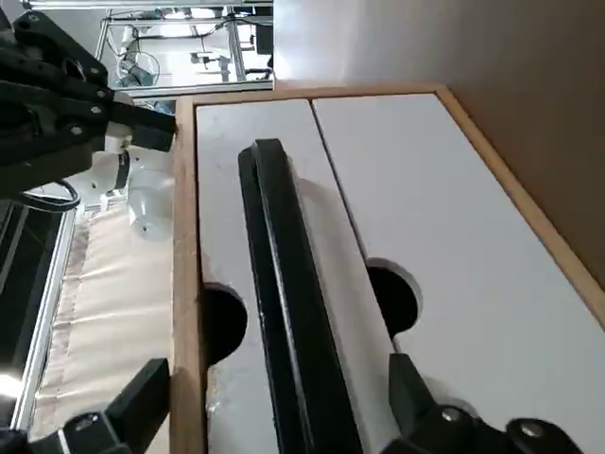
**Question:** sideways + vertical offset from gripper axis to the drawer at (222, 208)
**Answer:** 3.7 centimeters to the left and 6.0 centimeters up.

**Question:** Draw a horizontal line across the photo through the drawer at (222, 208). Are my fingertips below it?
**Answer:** Yes.

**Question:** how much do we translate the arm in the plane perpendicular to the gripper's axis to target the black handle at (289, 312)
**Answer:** 0.4 centimeters to the right and 2.7 centimeters up.

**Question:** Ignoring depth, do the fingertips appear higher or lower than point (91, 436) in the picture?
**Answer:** Higher.

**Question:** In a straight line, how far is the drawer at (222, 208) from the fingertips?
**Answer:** 8.9 centimeters.

